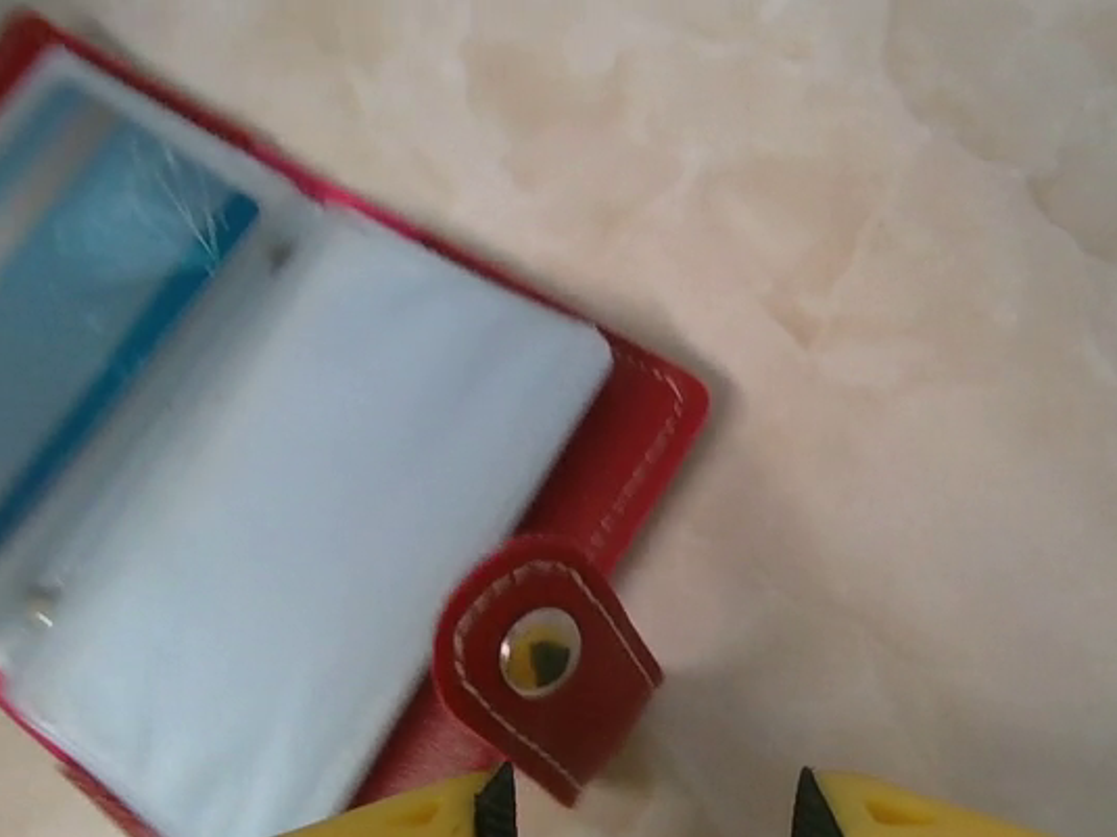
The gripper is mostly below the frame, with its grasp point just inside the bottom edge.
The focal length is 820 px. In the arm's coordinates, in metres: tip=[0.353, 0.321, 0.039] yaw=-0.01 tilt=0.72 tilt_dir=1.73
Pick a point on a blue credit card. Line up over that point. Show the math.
Blue credit card: at (109, 228)
Spot straight below the gripper: (680, 794)
Error right in the image ≈ -0.097 m
Error up in the image ≈ 0.093 m
Image right, in the arm's axes = (cos(yaw), sin(yaw)) = (cos(-0.01), sin(-0.01)) = (1.000, -0.010)
Image up, in the arm's axes = (-sin(yaw), cos(yaw)) = (0.010, 1.000)
Move = error right × image right + error up × image up = -0.097 × (1.000, -0.010) + 0.093 × (0.010, 1.000) = (-0.096, 0.094) m
Target = tip + move = (0.353, 0.321) + (-0.096, 0.094) = (0.257, 0.415) m
Length of the move = √((-0.096)² + 0.094²) = 0.134 m
Lined up before moving (within 0.02 m)? 0.134 ≥ 0.02, so no
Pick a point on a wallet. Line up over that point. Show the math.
Wallet: at (299, 453)
Spot straight below the gripper: (680, 794)
Error right in the image ≈ -0.058 m
Error up in the image ≈ 0.050 m
Image right, in the arm's axes = (cos(yaw), sin(yaw)) = (cos(-0.01), sin(-0.01)) = (1.000, -0.010)
Image up, in the arm's axes = (-sin(yaw), cos(yaw)) = (0.010, 1.000)
Move = error right × image right + error up × image up = -0.058 × (1.000, -0.010) + 0.050 × (0.010, 1.000) = (-0.058, 0.051) m
Target = tip + move = (0.353, 0.321) + (-0.058, 0.051) = (0.295, 0.372) m
Length of the move = √((-0.058)² + 0.051²) = 0.077 m
Lined up before moving (within 0.02 m)? 0.077 ≥ 0.02, so no
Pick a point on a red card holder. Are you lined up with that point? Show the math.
Red card holder: at (646, 405)
Spot straight below the gripper: (680, 794)
Error right in the image ≈ -0.005 m
Error up in the image ≈ 0.059 m
Image right, in the arm's axes = (cos(yaw), sin(yaw)) = (cos(-0.01), sin(-0.01)) = (1.000, -0.010)
Image up, in the arm's axes = (-sin(yaw), cos(yaw)) = (0.010, 1.000)
Move = error right × image right + error up × image up = -0.005 × (1.000, -0.010) + 0.059 × (0.010, 1.000) = (-0.004, 0.059) m
Target = tip + move = (0.353, 0.321) + (-0.004, 0.059) = (0.349, 0.380) m
Length of the move = √((-0.004)² + 0.059²) = 0.059 m
Lined up (within 0.02 m)? 0.059 ≥ 0.02, so no
